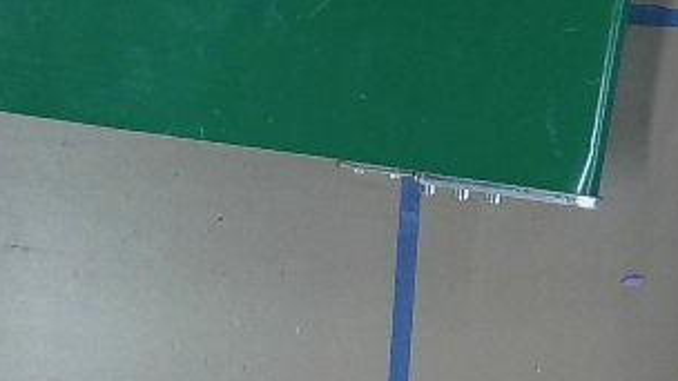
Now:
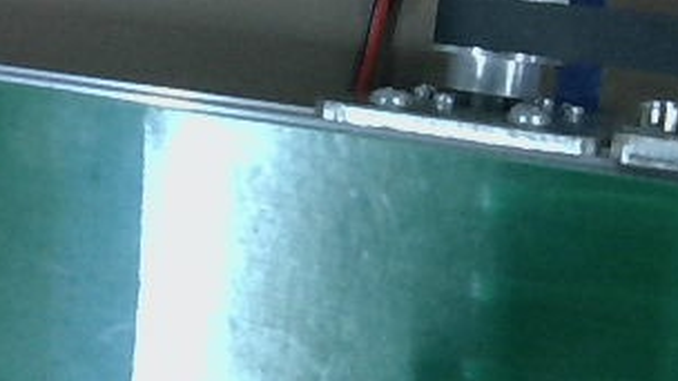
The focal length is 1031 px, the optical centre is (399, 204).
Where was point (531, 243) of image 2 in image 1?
out of view
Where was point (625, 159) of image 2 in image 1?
out of view
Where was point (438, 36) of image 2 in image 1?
out of view
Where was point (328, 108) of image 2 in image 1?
out of view
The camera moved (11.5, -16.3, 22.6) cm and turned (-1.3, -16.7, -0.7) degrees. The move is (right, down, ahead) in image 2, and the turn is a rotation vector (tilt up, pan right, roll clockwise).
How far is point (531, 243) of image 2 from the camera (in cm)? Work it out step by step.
In image 1: out of view, so can't triangulate
Estimated depth: about 17.1 cm
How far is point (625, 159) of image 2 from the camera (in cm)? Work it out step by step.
In image 1: out of view, so can't triangulate
Estimated depth: about 16.4 cm
